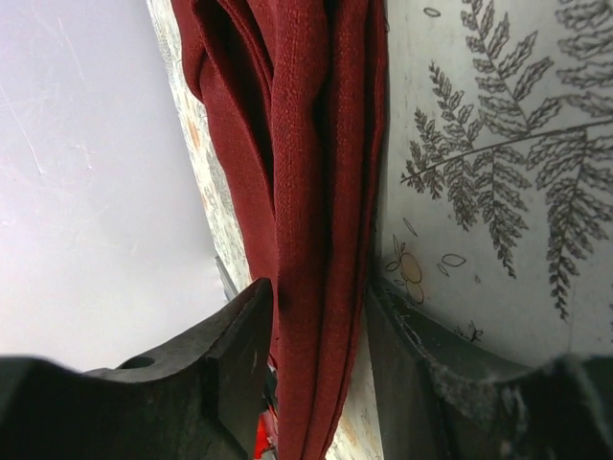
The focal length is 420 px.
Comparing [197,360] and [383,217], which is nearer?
[197,360]

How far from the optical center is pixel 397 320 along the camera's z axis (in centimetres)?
9.9

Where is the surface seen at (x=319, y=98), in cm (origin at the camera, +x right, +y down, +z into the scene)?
(0.4, -3.7, 11.8)

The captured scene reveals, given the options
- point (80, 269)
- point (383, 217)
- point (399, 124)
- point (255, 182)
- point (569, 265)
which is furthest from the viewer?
point (80, 269)

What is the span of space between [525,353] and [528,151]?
0.145ft

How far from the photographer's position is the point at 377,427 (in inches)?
7.79

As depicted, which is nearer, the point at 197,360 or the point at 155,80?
the point at 197,360

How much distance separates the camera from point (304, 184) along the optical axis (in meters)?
0.13

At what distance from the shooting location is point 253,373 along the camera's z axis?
104mm

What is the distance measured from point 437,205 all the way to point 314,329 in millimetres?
70

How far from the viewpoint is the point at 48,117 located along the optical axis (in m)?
0.61

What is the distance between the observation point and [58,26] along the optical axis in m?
0.58

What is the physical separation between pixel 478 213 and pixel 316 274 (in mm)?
64

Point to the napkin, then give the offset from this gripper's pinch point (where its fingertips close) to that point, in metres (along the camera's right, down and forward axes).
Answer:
(313, 192), offset (-0.002, -0.032, -0.021)

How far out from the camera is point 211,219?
0.65 meters

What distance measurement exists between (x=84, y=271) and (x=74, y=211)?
0.353 feet

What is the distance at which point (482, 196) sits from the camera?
86mm

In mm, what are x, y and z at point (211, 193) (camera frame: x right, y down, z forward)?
(-122, -47, 539)
